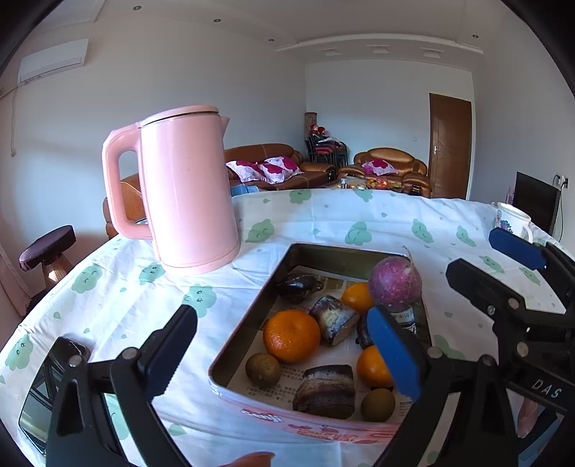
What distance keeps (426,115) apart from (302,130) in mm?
2556

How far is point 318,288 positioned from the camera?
0.258 metres

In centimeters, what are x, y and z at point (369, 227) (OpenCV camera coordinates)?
(16.4, -3.5, 38.6)

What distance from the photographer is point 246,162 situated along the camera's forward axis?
2444mm

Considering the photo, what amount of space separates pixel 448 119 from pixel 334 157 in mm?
2460

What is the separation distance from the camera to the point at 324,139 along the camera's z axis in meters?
3.813

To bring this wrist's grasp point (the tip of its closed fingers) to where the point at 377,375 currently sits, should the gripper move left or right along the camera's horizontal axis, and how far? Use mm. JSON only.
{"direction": "right", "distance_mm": 69}

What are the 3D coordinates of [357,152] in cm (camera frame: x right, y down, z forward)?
(151.5, -185.9, 389.6)

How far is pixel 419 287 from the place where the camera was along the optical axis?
16.2 cm

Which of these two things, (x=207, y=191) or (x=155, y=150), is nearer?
(x=155, y=150)

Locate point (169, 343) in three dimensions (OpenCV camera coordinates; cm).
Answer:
(-4.4, 3.8, 7.2)

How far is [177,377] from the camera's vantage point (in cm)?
15.0

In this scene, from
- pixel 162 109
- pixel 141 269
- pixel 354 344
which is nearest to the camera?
pixel 354 344

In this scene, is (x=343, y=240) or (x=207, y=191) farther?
(x=343, y=240)

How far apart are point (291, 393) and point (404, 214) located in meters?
0.397

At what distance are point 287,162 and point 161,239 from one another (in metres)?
3.016

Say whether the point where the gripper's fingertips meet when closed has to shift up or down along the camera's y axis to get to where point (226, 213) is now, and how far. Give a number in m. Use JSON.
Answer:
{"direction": "up", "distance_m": 0.081}

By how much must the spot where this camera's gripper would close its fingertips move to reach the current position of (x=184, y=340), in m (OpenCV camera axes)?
(-0.043, 0.007, -0.046)

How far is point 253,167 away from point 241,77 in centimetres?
165.3

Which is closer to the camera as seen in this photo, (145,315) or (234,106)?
(145,315)

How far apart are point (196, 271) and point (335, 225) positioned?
0.250 metres

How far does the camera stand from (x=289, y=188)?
2486mm

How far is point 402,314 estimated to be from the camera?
0.619 feet

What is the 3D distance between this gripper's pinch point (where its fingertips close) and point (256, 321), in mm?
71

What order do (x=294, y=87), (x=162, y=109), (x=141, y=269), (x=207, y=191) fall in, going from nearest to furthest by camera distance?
(x=207, y=191) → (x=141, y=269) → (x=162, y=109) → (x=294, y=87)

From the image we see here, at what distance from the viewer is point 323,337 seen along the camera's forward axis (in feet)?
0.572

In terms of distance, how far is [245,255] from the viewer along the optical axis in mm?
336
